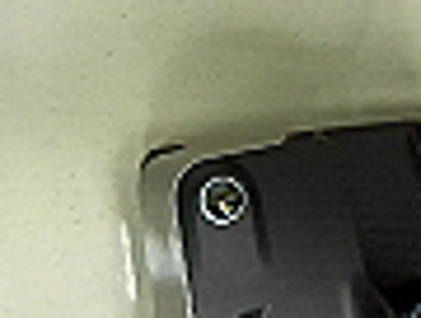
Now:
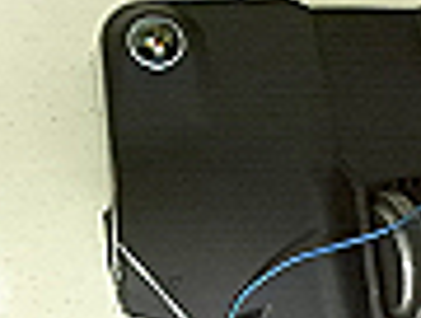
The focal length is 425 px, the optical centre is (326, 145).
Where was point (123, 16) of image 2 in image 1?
[193, 175]
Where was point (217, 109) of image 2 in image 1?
[271, 250]
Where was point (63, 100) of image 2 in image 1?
[84, 202]
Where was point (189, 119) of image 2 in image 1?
[249, 261]
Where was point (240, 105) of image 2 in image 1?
[289, 243]
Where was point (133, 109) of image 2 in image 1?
[204, 260]
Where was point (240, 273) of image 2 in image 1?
out of view
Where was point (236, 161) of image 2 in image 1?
[289, 294]
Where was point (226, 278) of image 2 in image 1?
out of view
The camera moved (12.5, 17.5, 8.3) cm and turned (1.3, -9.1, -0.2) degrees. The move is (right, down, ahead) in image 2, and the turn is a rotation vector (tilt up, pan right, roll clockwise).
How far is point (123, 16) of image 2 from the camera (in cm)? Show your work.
Same point in image 1: (193, 175)
Lens distortion: small
Without the rotation = (193, 175) rotated by (-1.3, 9.1, 0.2) degrees = (264, 183)
Disparity in y = 183 − 16 = 167 px
Pixels from centre = 183 − 145 = 38 px
Depth = (focal length × move down − pixels from centre × move ahead) ÷ disparity = (425 × 17.5 − 38 × 8.3) ÷ 167 = (7437.5 − 315.4) ÷ 167 = 7122.1 ÷ 167 = 42.6 cm
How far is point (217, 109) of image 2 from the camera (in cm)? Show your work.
Same point in image 1: (271, 250)
Lens distortion: small
Without the rotation = (271, 250) rotated by (-1.3, 9.1, 0.2) degrees = (338, 259)
Disparity in y = 259 − 109 = 150 px
Pixels from centre = 259 − 145 = 114 px
Depth = (focal length × move down − pixels from centre × move ahead) ÷ disparity = (425 × 17.5 − 114 × 8.3) ÷ 150 = (7437.5 − 946.2) ÷ 150 = 6491.3 ÷ 150 = 43.3 cm
